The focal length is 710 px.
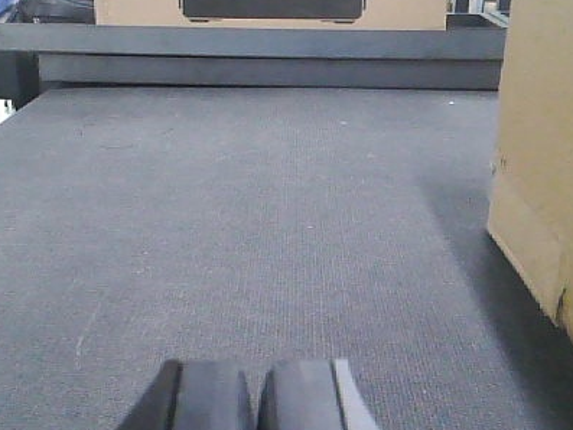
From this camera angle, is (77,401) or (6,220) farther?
(6,220)

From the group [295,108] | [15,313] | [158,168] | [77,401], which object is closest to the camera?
[77,401]

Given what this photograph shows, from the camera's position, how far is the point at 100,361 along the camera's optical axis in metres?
0.386

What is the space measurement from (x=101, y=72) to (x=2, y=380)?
2.262 ft

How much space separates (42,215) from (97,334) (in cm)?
19.7

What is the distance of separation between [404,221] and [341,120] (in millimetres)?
300

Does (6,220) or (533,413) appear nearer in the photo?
(533,413)

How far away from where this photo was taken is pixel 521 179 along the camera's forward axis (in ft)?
1.566

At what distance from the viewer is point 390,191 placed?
2.093ft

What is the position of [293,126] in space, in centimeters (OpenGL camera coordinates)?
(0.8, 10.3, -82.8)

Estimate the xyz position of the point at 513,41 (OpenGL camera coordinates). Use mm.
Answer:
(150, 116, -486)

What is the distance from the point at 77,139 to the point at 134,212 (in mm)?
233

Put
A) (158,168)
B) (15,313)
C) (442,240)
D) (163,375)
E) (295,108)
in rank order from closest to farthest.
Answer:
1. (163,375)
2. (15,313)
3. (442,240)
4. (158,168)
5. (295,108)

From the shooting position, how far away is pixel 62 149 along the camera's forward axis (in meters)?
0.738

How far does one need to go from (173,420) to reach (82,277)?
406 millimetres

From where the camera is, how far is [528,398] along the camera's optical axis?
0.370 m

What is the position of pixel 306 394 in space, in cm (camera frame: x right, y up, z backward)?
(0.3, -2.3, -9.3)

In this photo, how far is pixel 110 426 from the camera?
33.8cm

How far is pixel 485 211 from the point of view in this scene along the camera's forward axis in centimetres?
59.7

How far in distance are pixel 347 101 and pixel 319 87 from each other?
0.083m

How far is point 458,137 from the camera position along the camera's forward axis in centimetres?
79.5

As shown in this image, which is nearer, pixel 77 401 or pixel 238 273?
pixel 77 401

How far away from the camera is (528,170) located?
1.521ft
